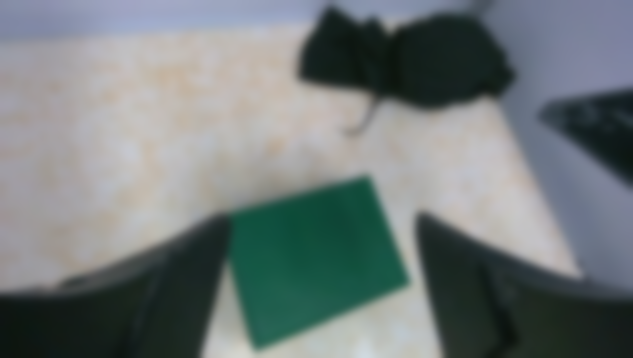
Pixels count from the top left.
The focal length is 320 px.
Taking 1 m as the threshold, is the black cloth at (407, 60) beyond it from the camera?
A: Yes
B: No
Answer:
B
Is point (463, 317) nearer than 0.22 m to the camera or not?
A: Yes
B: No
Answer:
A
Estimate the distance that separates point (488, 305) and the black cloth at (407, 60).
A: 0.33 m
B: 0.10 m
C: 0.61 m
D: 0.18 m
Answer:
C
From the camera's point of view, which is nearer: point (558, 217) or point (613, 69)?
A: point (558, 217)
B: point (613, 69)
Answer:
B
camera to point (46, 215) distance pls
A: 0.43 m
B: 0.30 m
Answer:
A
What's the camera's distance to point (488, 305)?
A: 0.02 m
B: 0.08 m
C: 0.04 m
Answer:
B
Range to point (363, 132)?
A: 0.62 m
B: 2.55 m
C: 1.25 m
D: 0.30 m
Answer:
A
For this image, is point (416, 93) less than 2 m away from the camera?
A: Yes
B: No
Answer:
A
